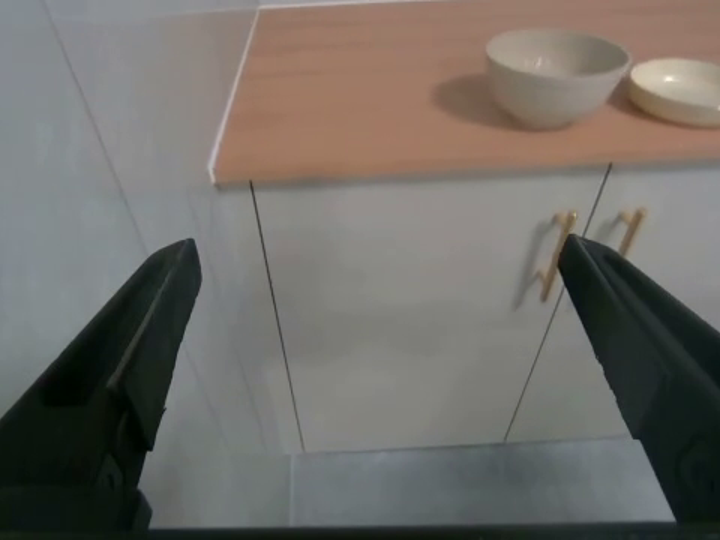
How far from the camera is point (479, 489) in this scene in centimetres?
97.8

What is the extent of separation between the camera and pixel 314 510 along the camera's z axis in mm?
948

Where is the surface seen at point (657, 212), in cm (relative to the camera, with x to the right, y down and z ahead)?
(31.5, -6.1, 52.0)

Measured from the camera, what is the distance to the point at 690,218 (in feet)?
1.73

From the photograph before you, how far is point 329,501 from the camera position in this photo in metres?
0.96

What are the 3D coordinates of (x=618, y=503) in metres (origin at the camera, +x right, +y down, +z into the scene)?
(0.504, 0.454, 0.946)

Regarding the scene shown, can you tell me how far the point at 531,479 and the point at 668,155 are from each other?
2.441 feet

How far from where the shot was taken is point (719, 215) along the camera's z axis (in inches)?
20.68

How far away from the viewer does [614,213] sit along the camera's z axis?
518mm

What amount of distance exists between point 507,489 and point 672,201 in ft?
2.28

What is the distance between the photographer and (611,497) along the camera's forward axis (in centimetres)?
95.4

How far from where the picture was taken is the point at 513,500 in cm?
96.6

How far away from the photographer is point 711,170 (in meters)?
0.49

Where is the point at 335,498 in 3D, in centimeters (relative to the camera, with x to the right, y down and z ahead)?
(-5.0, 45.7, 96.3)

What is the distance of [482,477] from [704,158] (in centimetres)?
74.4
